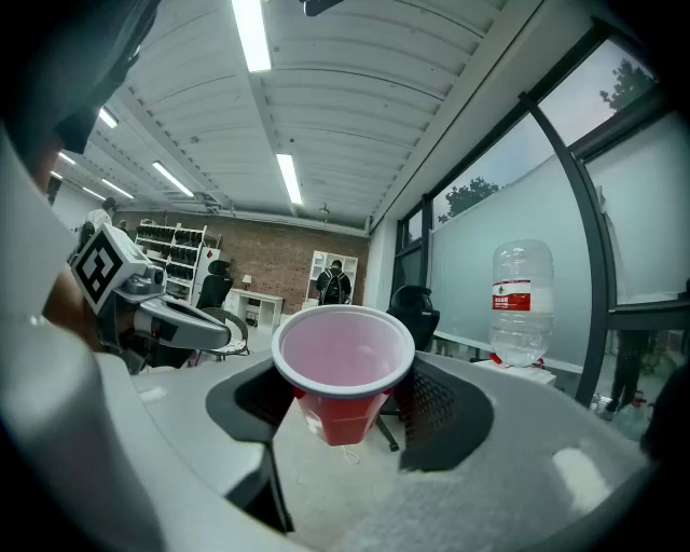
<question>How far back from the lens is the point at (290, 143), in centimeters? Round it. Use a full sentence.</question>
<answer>The depth of the point at (290, 143) is 175 cm.</answer>
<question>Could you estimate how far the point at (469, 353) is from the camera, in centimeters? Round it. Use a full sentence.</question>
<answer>From where the picture was taken, the point at (469, 353) is about 112 cm away.</answer>
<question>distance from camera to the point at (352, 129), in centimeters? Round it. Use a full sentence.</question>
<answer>The point at (352, 129) lies at roughly 149 cm from the camera.</answer>
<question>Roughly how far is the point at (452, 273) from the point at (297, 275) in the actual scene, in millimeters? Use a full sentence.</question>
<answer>In the real scene, the point at (452, 273) and the point at (297, 275) are separated by 2968 mm, point to point.</answer>
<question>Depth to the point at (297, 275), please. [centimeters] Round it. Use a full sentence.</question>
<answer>The point at (297, 275) is at a depth of 353 cm.</answer>
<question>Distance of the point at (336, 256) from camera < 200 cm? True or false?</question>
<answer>false</answer>
